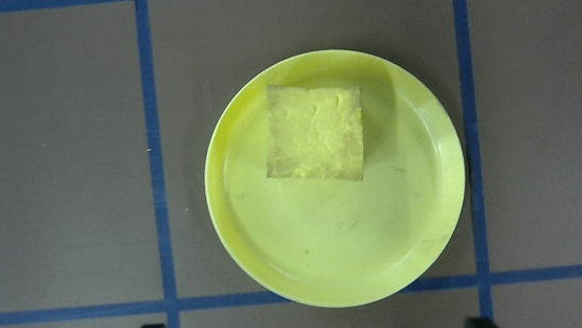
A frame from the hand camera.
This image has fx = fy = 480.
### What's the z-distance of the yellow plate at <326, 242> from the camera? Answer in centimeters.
36.2

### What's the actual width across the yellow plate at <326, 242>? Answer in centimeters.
18.6

